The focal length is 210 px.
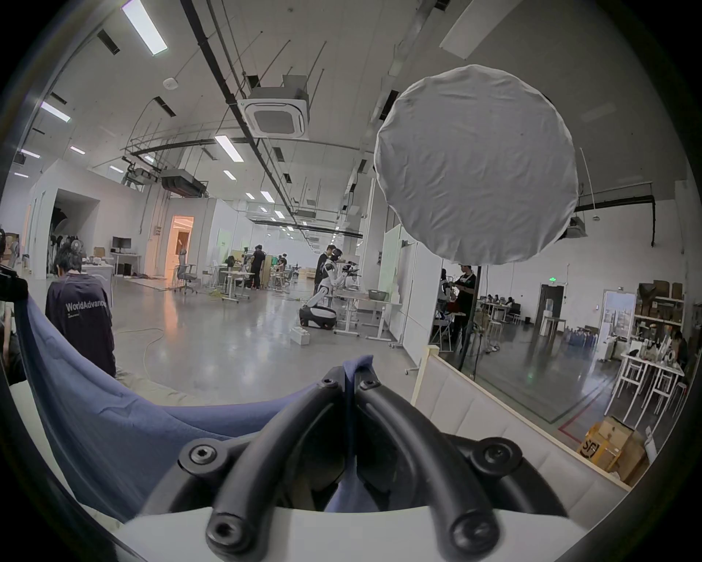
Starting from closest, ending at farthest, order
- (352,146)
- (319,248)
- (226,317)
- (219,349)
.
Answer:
(219,349), (226,317), (352,146), (319,248)

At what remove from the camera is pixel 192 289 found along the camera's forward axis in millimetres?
4578

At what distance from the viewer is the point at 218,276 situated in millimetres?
5566

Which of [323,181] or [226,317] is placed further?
[323,181]

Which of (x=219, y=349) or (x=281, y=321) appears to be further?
(x=281, y=321)

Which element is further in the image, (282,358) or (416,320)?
(416,320)

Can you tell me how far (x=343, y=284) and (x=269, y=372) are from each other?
8.449 ft

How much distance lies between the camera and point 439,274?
230.8cm

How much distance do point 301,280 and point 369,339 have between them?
12.107 ft

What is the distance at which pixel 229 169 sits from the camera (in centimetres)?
562.6

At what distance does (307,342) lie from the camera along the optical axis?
2.940m

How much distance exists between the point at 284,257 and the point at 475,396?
6479mm

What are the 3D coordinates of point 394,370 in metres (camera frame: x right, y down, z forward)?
(0.552, 1.134, 2.462)

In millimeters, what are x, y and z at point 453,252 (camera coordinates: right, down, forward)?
(462, -129, 859)

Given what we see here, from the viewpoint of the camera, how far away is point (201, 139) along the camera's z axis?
3269mm

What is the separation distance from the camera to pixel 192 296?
430.2cm

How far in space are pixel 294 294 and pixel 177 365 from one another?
194.55 inches

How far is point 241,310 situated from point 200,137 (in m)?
4.669

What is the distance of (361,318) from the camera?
195.05 inches

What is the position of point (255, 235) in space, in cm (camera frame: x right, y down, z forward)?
(-326.2, -155.9, 644.3)

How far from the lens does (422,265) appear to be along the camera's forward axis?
2905 millimetres

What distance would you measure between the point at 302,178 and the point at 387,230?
382.5cm

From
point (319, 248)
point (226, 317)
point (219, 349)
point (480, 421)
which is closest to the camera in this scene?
point (480, 421)
